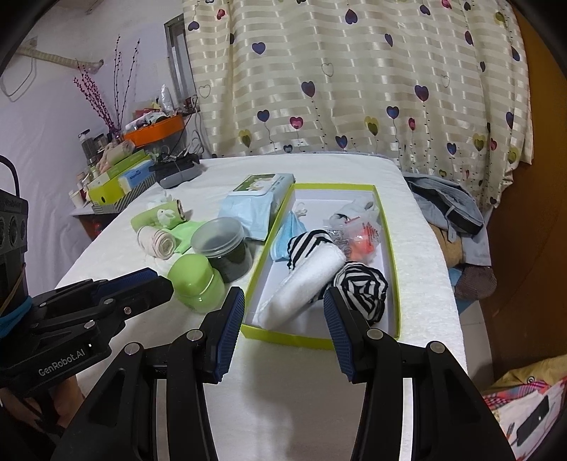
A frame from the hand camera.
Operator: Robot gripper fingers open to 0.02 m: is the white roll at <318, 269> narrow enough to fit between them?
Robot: Nope
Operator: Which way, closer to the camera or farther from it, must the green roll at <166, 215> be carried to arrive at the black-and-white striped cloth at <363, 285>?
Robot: Closer
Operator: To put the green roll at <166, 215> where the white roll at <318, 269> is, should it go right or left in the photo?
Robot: Right
